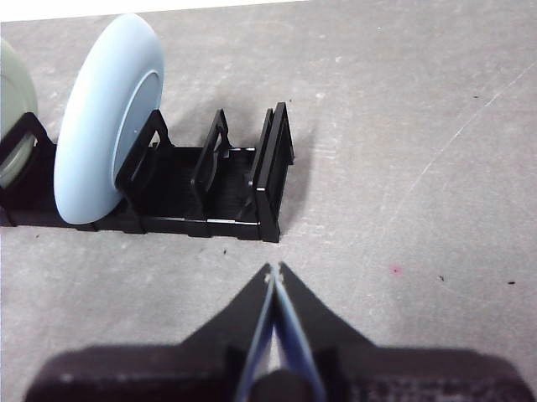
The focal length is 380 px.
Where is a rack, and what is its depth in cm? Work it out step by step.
Position in the image: (219, 188)
Endpoints: (146, 121), (146, 232)
Apparent size = 232 - 121 = 111 px
True size: about 11.3 cm
Depth = focal length * true size / apparent size = 380 * 11.3 / 111 = 38.7 cm
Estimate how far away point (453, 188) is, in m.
0.371
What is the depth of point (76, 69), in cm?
63.7
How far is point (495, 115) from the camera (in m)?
0.425
